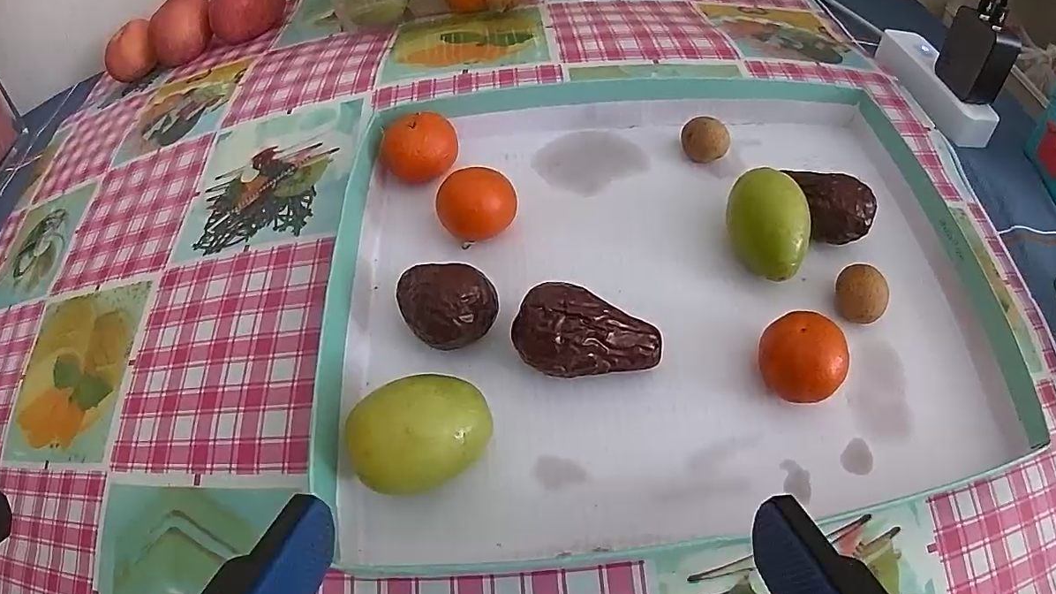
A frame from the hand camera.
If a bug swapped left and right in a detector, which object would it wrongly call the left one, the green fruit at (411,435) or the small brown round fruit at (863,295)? the small brown round fruit
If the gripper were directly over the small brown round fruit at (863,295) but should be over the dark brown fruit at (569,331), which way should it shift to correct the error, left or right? left
